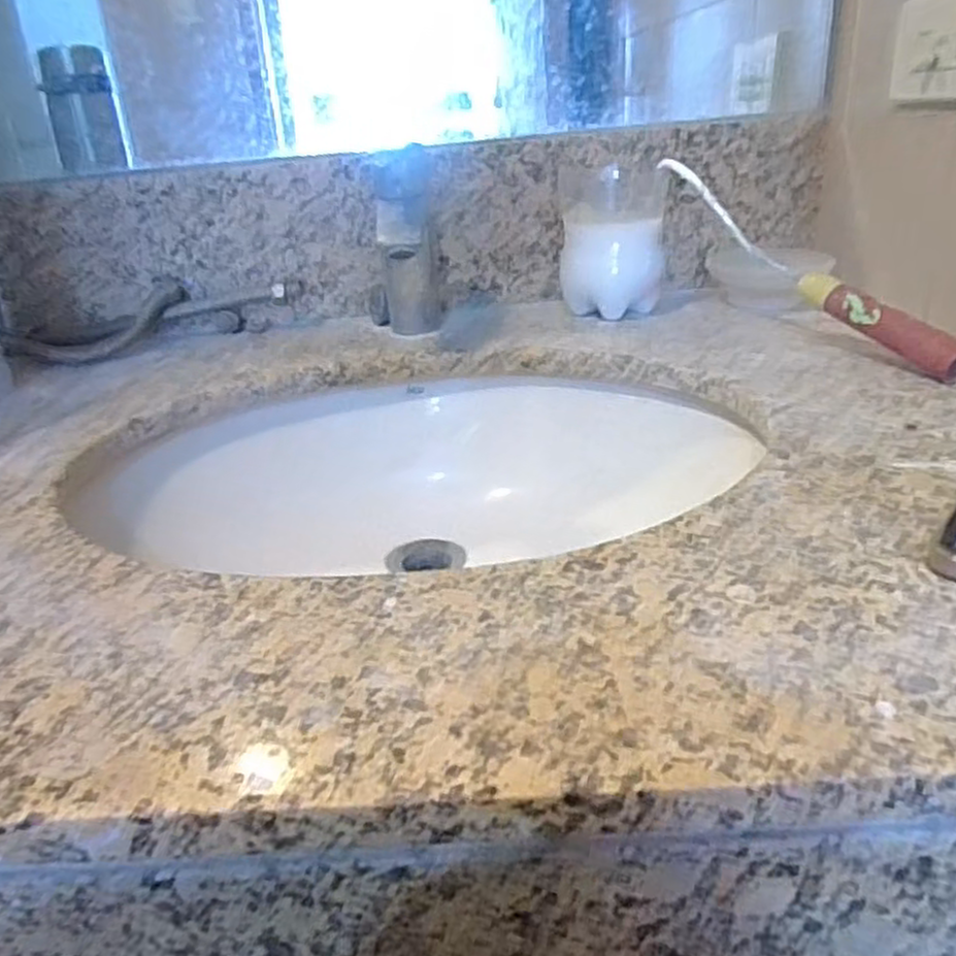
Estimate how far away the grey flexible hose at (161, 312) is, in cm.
74.0
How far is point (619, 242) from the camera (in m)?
0.661
